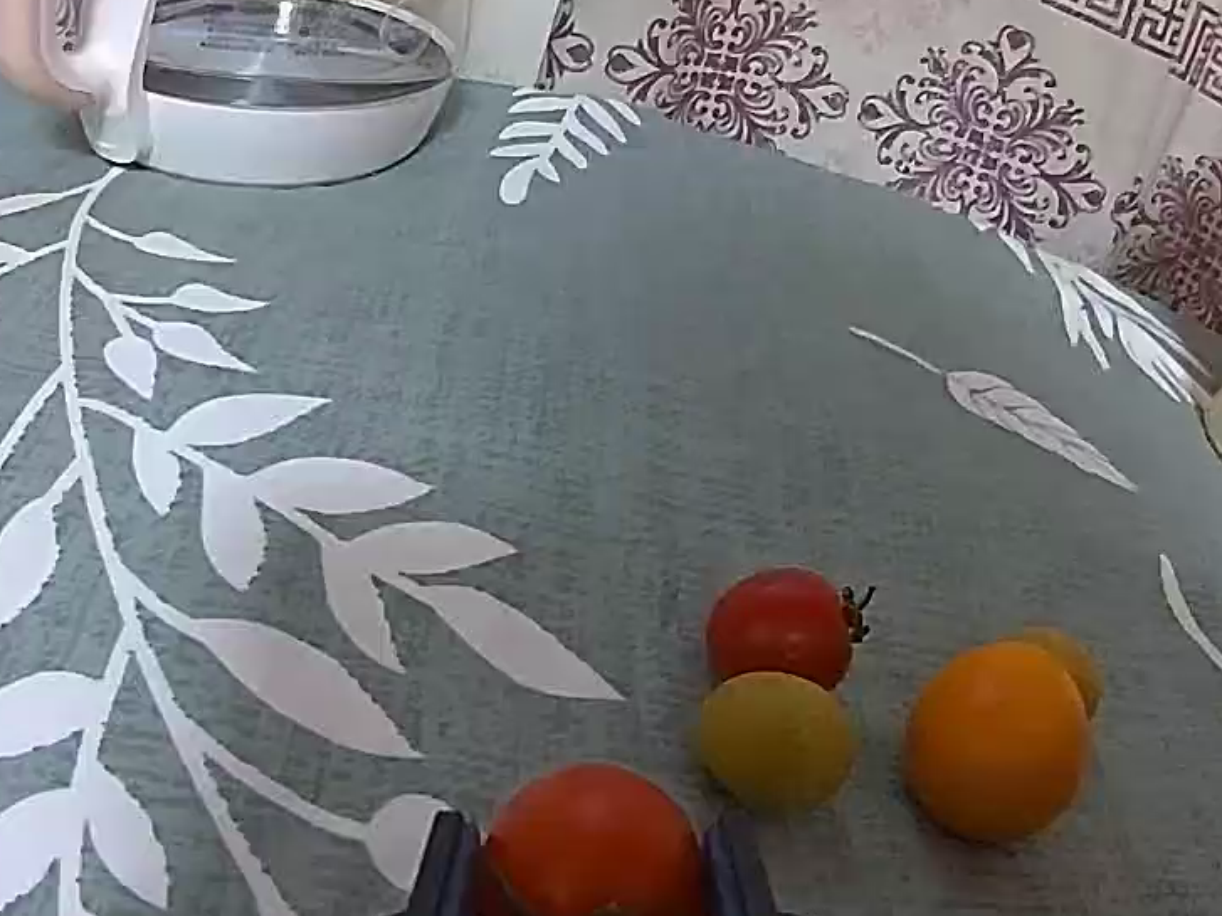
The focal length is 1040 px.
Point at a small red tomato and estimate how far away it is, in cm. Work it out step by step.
Location: (794, 621)
Edges: (708, 623), (866, 630)
Size in the image = √((866 - 708)² + (630 - 623)²) = 158 px
True size ≈ 3.2 cm
Depth = focal length × true size / size in the image = 1040 × 3.2 / 158 = 21.1 cm
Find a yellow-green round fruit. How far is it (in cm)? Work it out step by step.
Location: (775, 735)
Edges: (702, 706), (844, 777)
Size in the image = √((844 - 702)² + (777 - 706)²) = 159 px
True size ≈ 2.9 cm
Depth = focal length × true size / size in the image = 1040 × 2.9 / 159 = 19.0 cm
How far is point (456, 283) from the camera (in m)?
0.298
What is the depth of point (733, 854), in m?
0.111
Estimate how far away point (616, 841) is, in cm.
11.3
